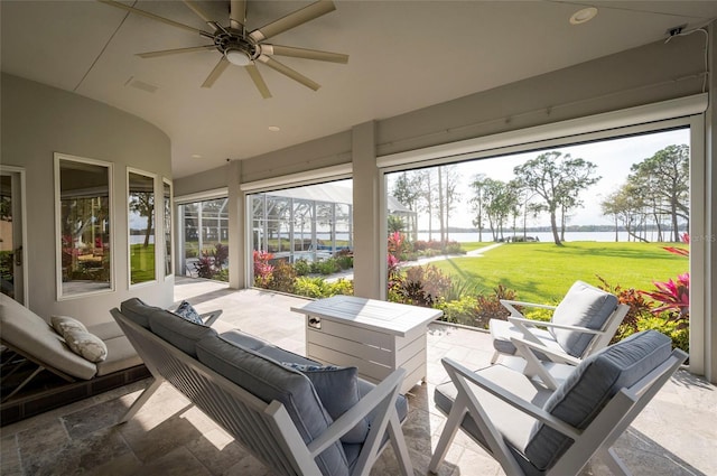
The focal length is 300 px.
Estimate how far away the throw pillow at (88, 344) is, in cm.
222.5
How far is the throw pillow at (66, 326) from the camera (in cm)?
250.2
